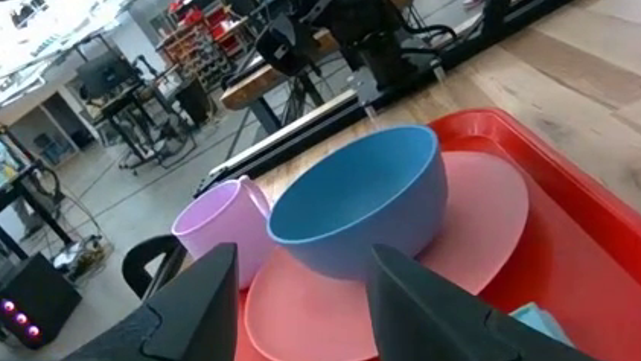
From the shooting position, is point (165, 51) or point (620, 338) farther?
point (165, 51)

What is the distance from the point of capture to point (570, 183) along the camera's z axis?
348 mm

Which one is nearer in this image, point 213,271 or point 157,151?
point 213,271

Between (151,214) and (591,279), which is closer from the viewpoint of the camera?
(591,279)

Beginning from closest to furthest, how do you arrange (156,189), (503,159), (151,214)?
(503,159) < (151,214) < (156,189)

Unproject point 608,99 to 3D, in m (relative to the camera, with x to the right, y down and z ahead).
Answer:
(0.236, -0.067, 0.435)

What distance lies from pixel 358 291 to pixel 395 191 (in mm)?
96

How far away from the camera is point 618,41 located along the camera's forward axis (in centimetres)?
50.8

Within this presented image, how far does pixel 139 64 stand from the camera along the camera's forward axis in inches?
211.89

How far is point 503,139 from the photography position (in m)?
0.45

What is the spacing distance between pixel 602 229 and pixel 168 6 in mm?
5741

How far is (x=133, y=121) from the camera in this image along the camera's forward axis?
5.39 meters

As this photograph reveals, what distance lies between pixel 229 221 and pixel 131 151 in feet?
17.70

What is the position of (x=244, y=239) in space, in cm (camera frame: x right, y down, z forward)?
(-7.3, 5.6, 45.8)

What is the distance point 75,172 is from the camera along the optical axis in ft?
16.61

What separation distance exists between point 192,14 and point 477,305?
585.9cm

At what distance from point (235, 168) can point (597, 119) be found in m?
0.56

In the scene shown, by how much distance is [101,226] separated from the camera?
15.470 feet

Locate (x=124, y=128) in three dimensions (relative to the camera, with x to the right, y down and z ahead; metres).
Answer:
(-2.220, -0.586, 5.348)

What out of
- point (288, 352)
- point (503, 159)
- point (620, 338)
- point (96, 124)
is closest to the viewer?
point (620, 338)

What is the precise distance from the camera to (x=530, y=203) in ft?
1.22

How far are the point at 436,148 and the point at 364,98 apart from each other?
16.06 inches

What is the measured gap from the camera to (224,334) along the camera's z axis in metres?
0.08
